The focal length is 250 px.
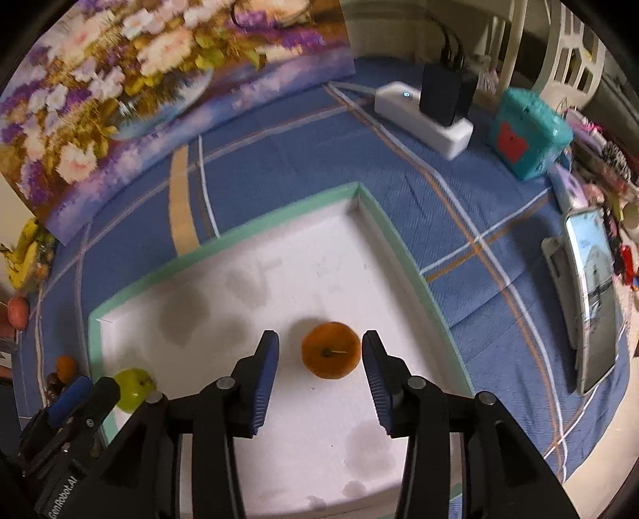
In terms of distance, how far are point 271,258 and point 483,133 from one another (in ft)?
0.967

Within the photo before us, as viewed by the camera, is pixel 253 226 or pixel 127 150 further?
pixel 127 150

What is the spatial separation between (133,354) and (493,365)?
0.308 meters

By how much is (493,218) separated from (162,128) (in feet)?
1.328

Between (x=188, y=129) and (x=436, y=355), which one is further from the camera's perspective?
(x=188, y=129)

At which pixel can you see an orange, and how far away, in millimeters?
(330, 354), 132 millimeters

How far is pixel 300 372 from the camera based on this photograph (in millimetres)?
157

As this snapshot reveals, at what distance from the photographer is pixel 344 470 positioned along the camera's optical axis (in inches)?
5.04

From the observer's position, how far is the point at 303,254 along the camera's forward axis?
0.187 metres

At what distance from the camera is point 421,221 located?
184 mm

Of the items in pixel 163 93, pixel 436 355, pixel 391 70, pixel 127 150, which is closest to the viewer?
pixel 436 355

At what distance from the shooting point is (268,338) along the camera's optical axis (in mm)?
108

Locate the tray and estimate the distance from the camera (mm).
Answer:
(399,247), 154 mm

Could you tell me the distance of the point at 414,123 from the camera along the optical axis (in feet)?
0.689

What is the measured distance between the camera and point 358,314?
166 mm

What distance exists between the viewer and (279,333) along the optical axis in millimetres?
168

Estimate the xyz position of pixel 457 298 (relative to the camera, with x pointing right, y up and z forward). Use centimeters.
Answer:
(10.3, -1.8, 16.1)

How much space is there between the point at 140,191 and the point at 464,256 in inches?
15.00

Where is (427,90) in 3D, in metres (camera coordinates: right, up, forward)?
(0.103, 0.173, 0.165)
